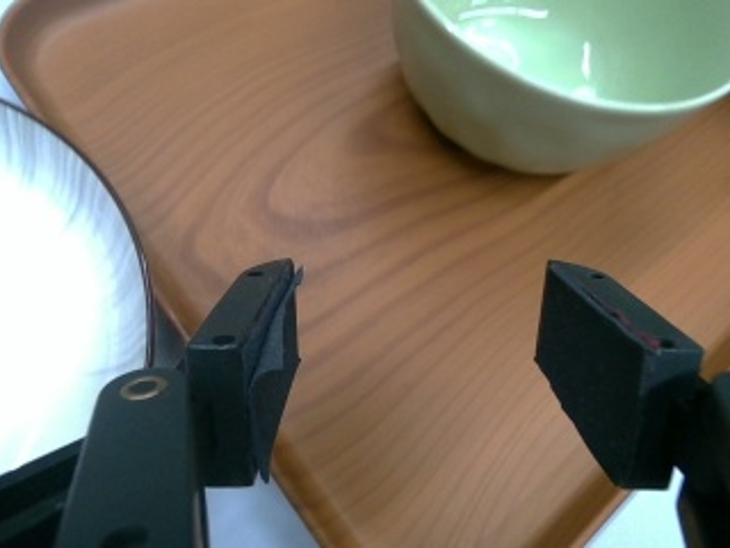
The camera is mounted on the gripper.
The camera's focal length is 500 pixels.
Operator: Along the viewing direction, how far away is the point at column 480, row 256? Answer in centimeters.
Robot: 18.1
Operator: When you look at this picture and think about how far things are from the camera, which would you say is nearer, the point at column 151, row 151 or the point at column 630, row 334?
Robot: point at column 630, row 334
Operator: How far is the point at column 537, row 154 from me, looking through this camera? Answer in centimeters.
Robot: 16.3
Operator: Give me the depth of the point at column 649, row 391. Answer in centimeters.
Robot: 7.1
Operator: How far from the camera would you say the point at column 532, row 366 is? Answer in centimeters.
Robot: 16.8
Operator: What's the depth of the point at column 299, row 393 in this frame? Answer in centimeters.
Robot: 15.5
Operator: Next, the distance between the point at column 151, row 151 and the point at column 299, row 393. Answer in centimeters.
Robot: 10.3
